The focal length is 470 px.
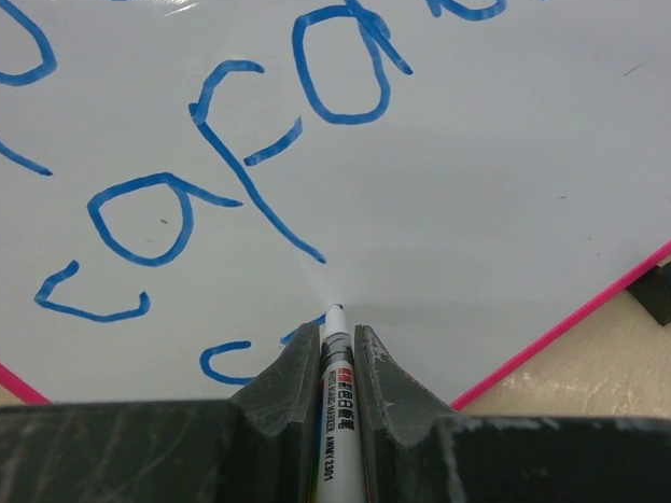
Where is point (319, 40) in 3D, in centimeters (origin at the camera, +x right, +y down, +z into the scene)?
(-0.5, -6.5, 14.5)

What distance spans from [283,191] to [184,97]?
4.1cm

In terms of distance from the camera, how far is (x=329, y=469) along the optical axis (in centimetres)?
8.2

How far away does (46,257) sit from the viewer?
0.15m

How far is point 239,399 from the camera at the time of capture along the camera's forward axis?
0.277 ft

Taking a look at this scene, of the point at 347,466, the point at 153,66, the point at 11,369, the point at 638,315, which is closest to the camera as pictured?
the point at 347,466

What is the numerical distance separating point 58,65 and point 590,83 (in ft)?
0.58

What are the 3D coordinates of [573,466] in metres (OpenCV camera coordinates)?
(0.016, 0.015, 0.032)

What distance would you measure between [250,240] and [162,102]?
0.05 metres

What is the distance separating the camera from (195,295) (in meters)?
0.16

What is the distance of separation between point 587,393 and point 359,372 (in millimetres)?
171

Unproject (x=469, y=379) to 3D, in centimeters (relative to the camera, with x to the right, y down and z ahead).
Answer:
(5.9, 5.7, 20.5)

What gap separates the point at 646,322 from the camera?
0.23 m

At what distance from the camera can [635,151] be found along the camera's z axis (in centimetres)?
18.4

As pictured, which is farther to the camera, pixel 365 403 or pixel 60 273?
pixel 60 273

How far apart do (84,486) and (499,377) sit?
203 millimetres

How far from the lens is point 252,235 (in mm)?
160

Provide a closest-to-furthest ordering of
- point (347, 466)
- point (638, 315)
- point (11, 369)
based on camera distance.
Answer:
1. point (347, 466)
2. point (11, 369)
3. point (638, 315)

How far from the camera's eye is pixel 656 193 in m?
0.19

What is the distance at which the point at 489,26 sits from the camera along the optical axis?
0.15 meters

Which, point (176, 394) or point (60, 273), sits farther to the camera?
point (176, 394)

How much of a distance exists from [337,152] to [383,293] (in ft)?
0.19
